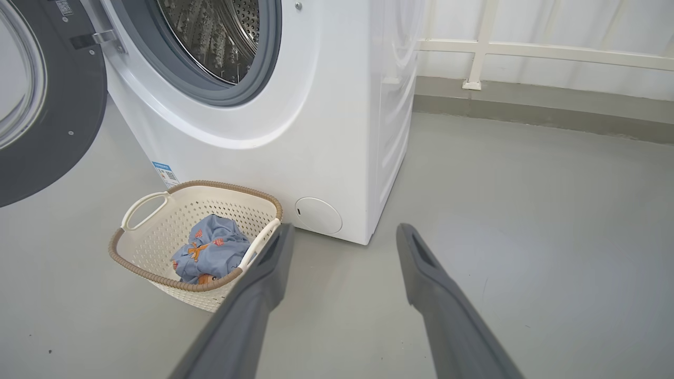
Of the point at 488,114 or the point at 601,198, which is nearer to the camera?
the point at 601,198

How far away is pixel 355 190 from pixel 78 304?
1.987 feet

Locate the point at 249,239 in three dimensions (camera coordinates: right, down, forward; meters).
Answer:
(-0.197, 0.121, 0.611)

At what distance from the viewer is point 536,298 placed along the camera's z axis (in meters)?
0.45

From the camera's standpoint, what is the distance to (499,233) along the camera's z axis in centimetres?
56.9

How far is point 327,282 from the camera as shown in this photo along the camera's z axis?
1.664 feet

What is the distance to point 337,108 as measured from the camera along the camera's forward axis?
0.36 m

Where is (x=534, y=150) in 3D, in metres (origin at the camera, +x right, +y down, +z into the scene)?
(0.647, -0.123, 0.824)

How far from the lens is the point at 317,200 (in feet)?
1.66

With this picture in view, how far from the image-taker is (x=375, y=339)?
0.42 meters

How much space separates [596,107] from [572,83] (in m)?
0.18

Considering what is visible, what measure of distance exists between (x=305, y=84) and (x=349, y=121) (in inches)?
3.19

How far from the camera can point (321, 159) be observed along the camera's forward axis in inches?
17.04

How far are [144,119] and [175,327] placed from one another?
0.43 metres

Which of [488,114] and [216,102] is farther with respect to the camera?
[488,114]

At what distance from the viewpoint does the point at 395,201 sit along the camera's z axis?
674 mm

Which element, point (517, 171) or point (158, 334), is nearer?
point (158, 334)
